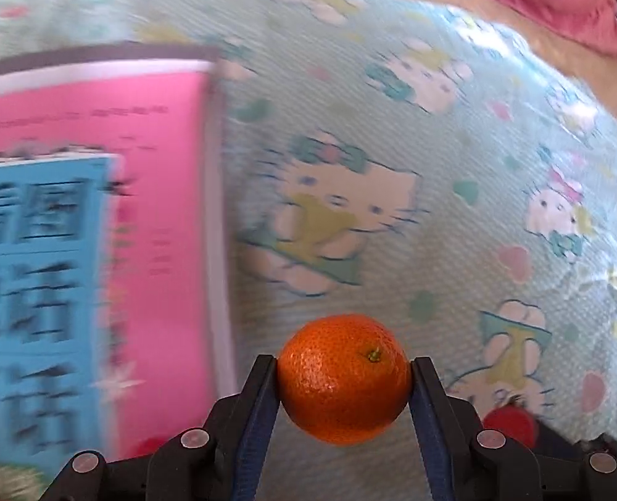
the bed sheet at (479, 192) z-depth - 0.263 metres
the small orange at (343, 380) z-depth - 0.096 metres
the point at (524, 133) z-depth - 0.320 metres
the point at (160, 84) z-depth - 0.209 metres
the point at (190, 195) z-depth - 0.190 metres
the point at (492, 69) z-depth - 0.364 metres
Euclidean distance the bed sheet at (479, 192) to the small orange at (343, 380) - 0.219 metres
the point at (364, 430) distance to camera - 0.098 metres
